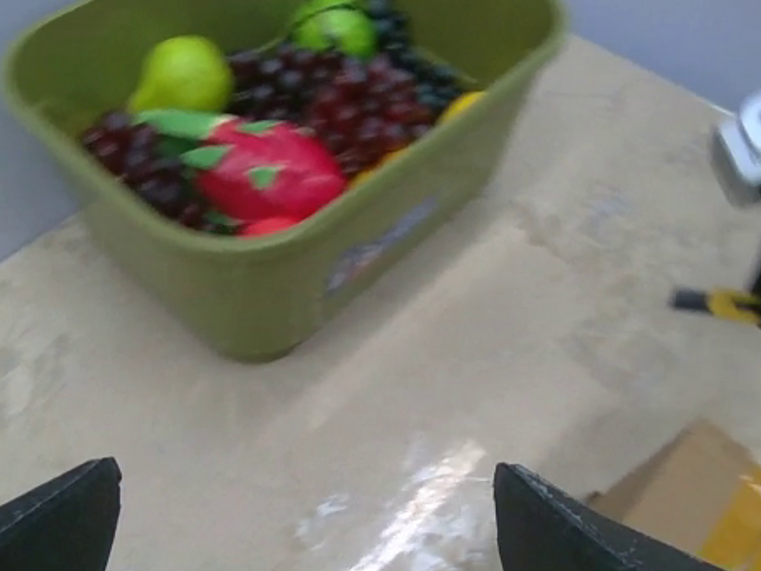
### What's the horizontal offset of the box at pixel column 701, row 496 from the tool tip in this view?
Right 19 cm

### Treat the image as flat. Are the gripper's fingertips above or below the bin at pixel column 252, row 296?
Below

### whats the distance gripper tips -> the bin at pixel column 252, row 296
28 cm

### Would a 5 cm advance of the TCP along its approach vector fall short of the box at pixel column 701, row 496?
Yes

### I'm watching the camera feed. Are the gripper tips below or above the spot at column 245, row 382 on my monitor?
Below

